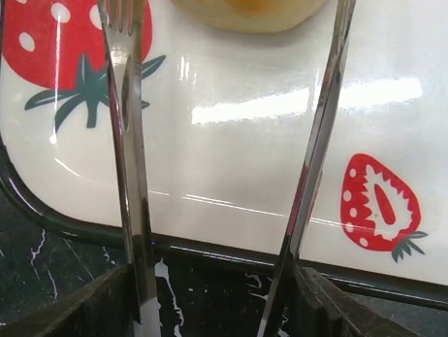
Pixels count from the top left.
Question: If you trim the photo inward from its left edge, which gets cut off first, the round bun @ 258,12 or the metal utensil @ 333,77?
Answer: The round bun

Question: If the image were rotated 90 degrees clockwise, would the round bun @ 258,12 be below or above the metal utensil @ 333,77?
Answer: Above

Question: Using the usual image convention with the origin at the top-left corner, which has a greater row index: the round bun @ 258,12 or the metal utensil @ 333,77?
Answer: The metal utensil

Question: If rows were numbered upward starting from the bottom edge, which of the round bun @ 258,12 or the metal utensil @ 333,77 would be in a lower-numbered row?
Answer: The metal utensil

